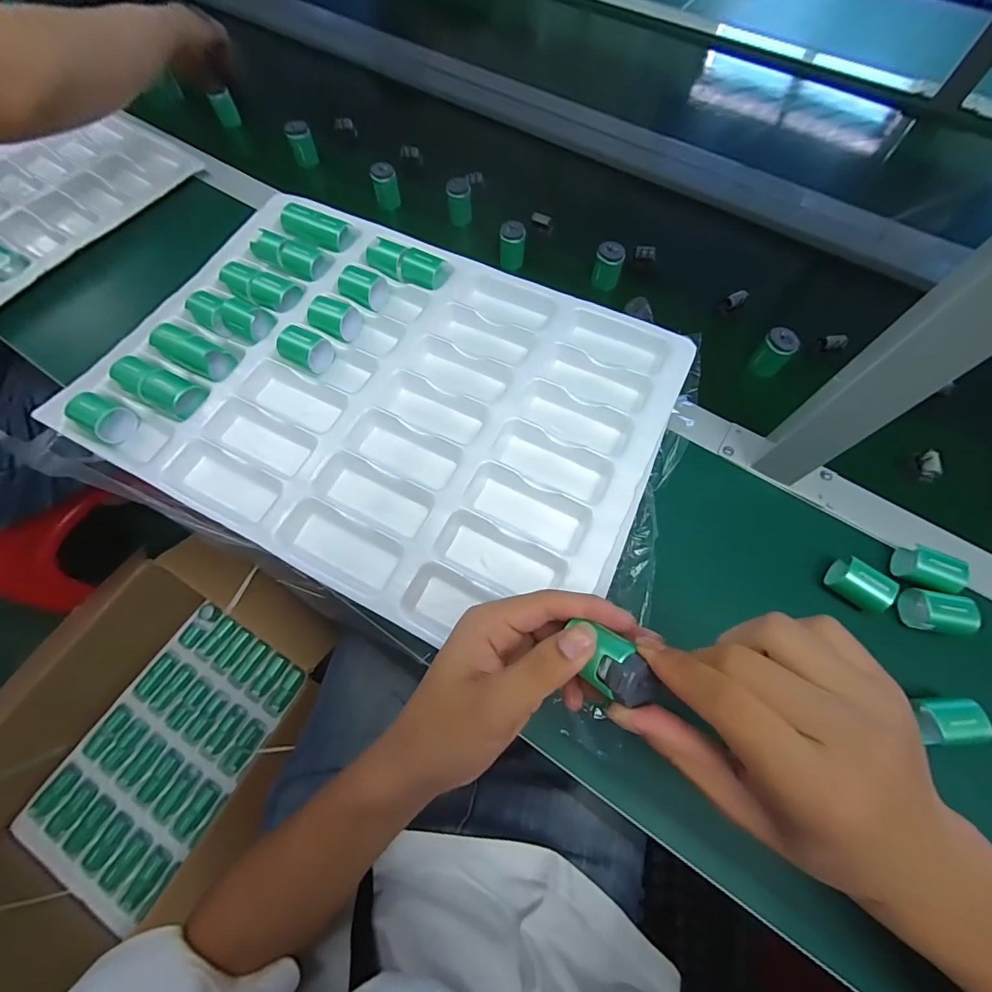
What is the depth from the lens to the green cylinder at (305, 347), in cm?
38.0
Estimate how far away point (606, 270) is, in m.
0.47
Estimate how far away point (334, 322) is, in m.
0.38
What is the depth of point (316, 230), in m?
0.42
